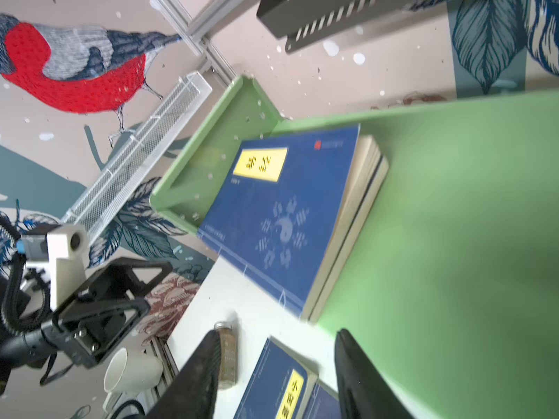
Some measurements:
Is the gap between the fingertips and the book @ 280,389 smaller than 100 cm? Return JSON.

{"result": true}

